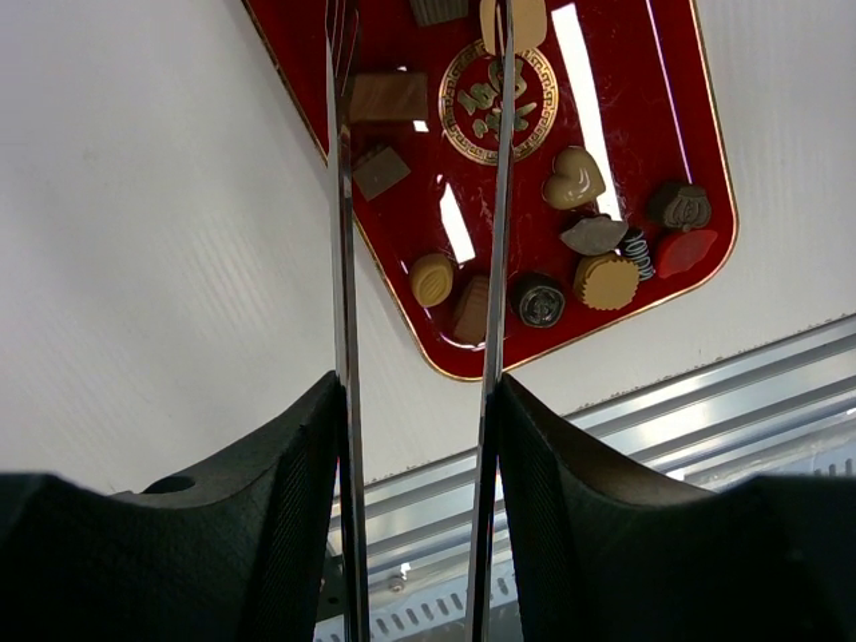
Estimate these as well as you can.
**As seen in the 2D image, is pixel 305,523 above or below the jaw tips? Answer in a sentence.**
In the 2D image, pixel 305,523 is below the jaw tips.

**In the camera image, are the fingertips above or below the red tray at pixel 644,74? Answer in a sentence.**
In the camera image, the fingertips are below the red tray at pixel 644,74.

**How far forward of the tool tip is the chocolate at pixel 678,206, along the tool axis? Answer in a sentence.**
The approach-axis offset between the TCP and the chocolate at pixel 678,206 is 11.9cm.

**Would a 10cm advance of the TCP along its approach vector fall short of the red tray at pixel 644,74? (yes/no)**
yes

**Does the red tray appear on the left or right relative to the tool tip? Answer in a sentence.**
Horizontally, the red tray is offset from the gripper to the right.

